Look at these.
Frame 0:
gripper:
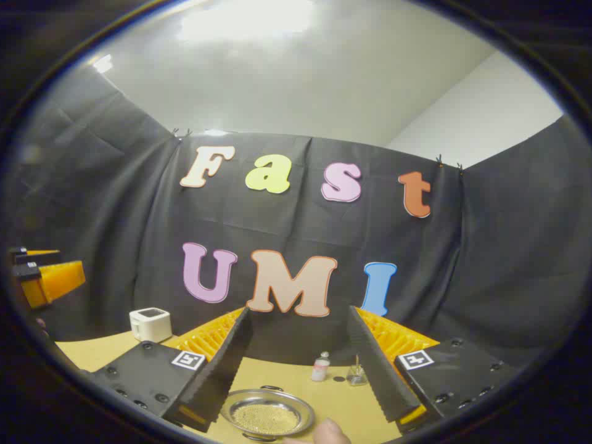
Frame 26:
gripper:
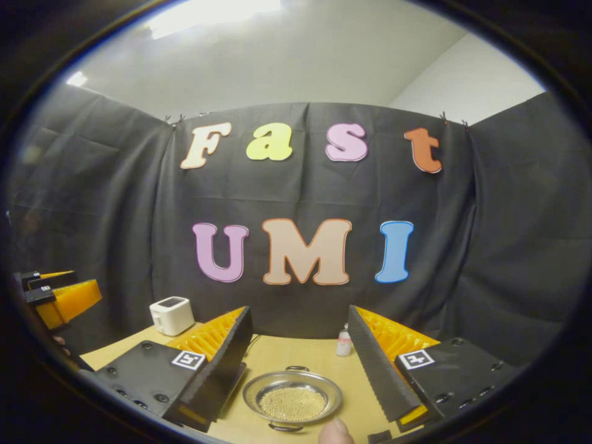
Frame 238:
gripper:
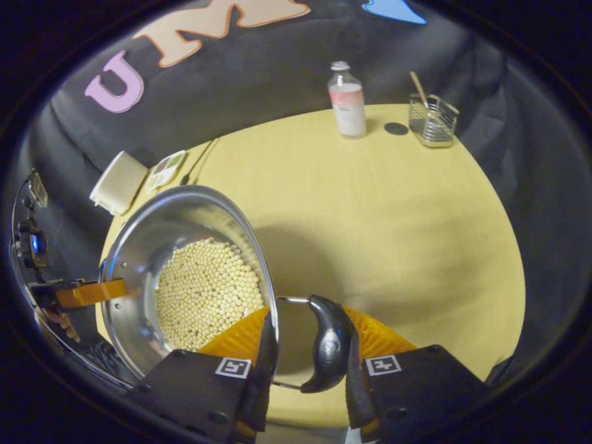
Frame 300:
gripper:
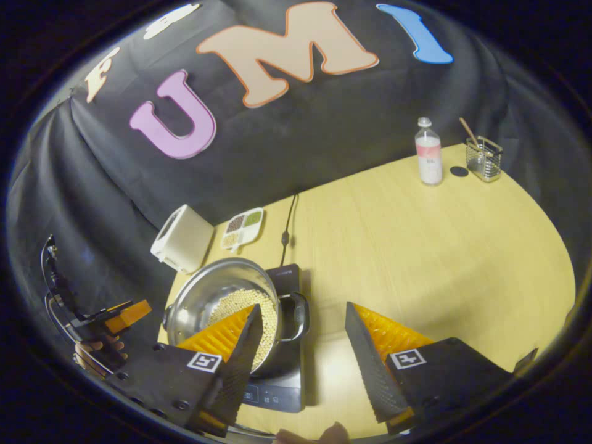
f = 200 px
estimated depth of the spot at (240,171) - 57.2 centimeters
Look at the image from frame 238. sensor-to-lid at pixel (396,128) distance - 37.5 centimeters
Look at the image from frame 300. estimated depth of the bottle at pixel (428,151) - 35.2 centimeters
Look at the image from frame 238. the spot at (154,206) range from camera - 19.1 centimeters
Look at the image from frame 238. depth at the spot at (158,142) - 52.8 centimeters
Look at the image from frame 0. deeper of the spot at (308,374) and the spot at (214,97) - the spot at (214,97)
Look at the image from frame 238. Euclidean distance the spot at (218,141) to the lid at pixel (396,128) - 51.6 centimeters
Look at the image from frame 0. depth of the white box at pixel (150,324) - 54.4 centimeters
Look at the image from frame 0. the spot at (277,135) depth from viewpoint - 113.9 centimeters
